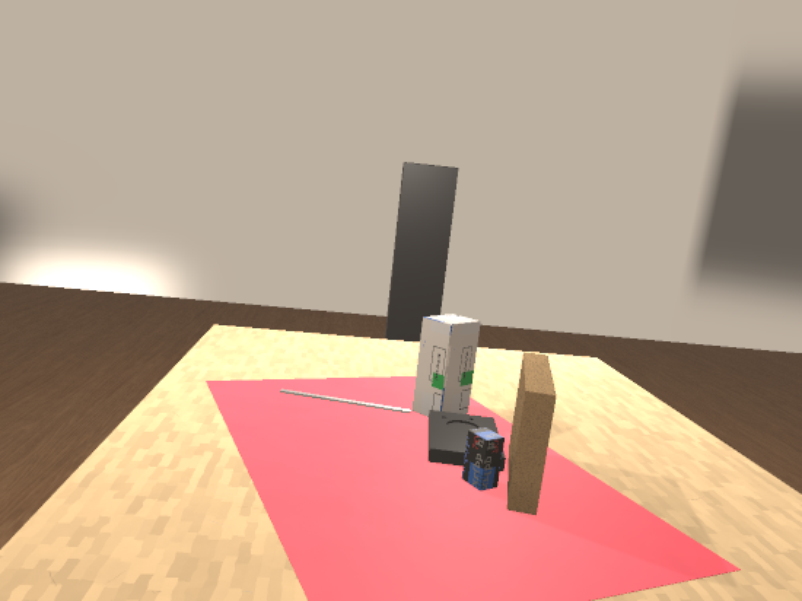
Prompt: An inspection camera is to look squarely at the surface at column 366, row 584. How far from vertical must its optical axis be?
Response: 0°

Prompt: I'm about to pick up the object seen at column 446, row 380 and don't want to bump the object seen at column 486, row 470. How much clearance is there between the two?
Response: 17.6 centimeters

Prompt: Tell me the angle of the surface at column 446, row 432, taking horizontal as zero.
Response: 4°

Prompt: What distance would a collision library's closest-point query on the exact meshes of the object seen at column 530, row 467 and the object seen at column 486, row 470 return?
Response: 1.2 centimeters

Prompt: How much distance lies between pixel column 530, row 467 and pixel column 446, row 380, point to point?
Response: 26.9 centimeters

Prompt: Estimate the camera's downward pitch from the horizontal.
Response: 9°

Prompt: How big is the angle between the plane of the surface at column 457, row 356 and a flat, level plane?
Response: 90°

